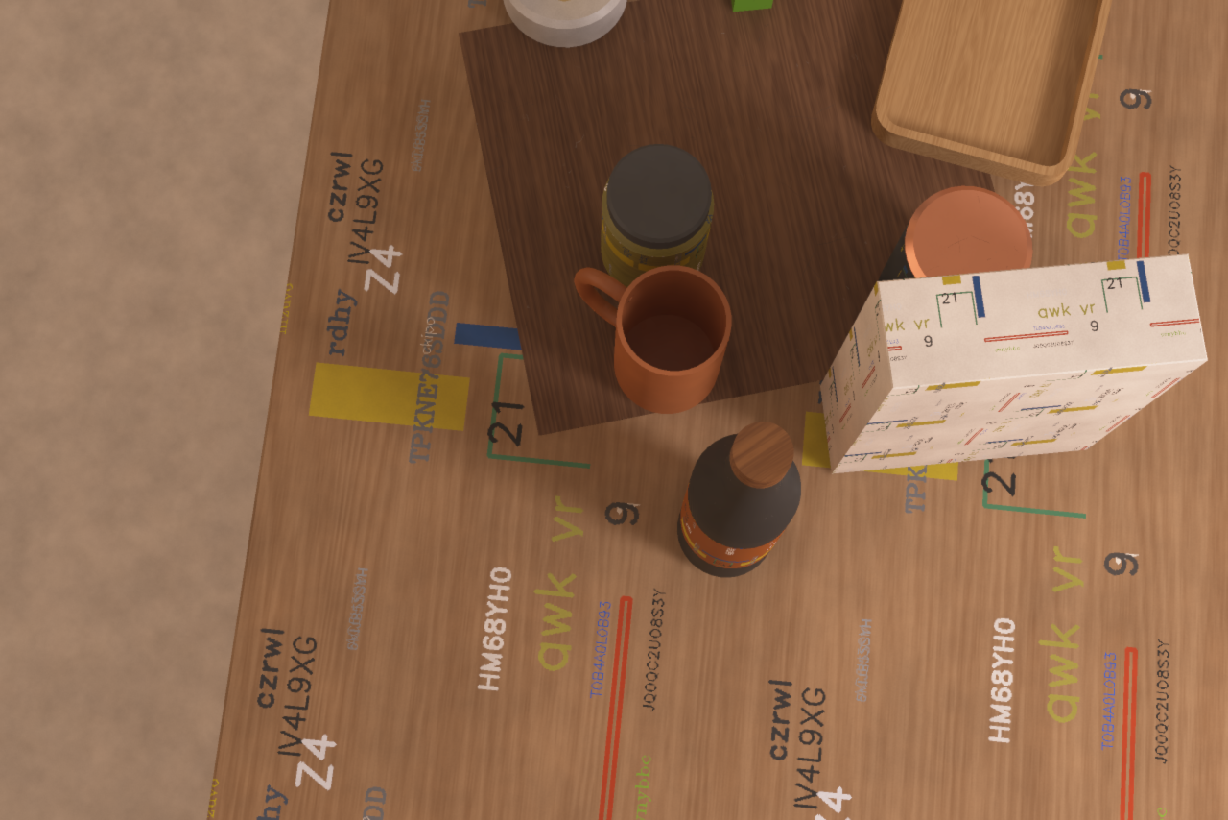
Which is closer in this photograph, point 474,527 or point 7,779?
point 474,527

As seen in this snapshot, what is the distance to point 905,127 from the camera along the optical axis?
1.123 meters

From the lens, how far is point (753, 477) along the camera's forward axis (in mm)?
835

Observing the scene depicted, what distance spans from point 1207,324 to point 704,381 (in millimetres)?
335

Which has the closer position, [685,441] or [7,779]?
[685,441]

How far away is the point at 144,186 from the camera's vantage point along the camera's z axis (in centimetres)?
198.8

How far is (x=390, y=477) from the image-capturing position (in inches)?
42.01

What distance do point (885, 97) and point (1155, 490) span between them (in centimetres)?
30.1

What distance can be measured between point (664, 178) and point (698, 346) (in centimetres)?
12.8

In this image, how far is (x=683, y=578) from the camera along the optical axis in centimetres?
105.6

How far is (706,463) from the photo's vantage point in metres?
0.915

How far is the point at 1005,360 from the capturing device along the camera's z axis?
0.865m

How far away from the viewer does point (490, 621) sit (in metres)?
1.048

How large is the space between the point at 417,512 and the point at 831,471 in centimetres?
25.8

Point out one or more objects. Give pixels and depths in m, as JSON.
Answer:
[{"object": "mug", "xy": [663, 333], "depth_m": 1.087}, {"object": "bottle", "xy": [739, 500], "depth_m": 0.888}]

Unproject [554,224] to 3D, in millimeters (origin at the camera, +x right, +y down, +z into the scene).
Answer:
(-39, -119, 1107)

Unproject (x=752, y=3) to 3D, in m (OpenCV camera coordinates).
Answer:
(0.091, -0.267, 1.134)

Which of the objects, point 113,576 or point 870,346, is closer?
point 870,346
